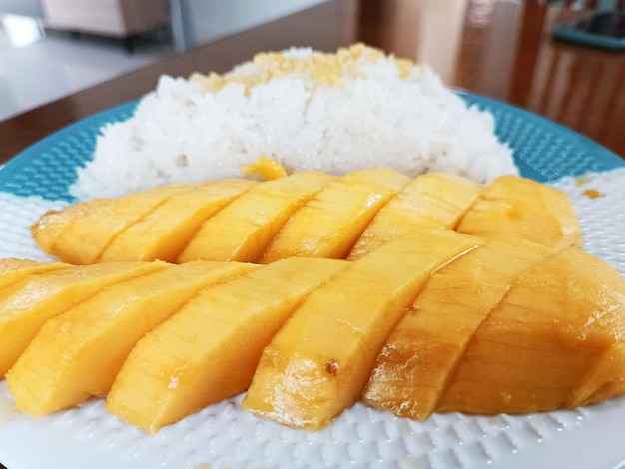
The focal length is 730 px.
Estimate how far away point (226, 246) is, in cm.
17.6
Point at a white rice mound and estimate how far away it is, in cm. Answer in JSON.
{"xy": [295, 123], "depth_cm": 22.5}
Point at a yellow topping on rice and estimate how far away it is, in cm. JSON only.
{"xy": [306, 68], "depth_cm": 24.4}
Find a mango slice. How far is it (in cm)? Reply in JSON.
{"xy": [104, 336], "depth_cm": 14.9}
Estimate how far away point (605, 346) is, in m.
0.146
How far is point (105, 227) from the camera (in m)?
0.180
